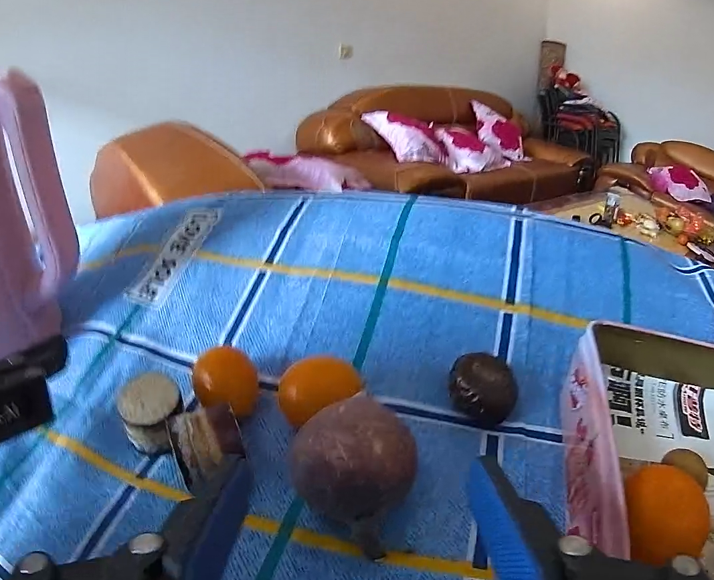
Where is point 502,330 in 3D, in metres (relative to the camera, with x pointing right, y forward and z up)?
(0.085, 0.228, -0.022)

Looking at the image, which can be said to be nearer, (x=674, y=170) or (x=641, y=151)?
(x=674, y=170)

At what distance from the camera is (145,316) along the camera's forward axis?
0.820ft

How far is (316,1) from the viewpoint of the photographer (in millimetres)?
2072

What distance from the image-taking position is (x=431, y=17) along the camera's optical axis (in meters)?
2.584

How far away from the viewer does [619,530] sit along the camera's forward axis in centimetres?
8.9

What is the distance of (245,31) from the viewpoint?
191.9 cm

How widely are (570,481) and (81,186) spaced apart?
2.255 meters

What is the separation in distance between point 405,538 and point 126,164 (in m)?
1.144

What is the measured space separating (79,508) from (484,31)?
384.8 cm

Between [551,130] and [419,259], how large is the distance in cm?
379.5

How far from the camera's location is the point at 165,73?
176.5 cm

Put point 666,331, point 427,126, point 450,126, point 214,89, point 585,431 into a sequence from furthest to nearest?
point 450,126 → point 427,126 → point 214,89 → point 666,331 → point 585,431

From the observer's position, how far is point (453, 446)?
176 mm

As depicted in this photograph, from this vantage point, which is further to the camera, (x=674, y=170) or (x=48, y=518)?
(x=674, y=170)

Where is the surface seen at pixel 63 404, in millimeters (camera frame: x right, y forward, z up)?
(-177, 194, -61)

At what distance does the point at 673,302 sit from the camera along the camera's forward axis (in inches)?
8.39

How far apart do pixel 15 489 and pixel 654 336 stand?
0.351m

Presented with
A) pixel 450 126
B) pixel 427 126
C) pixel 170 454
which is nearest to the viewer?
pixel 170 454

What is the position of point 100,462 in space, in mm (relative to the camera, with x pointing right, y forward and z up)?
(-130, 163, -81)

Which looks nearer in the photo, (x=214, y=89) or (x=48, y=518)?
(x=48, y=518)

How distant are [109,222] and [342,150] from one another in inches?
77.09

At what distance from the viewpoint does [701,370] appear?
17.7 cm
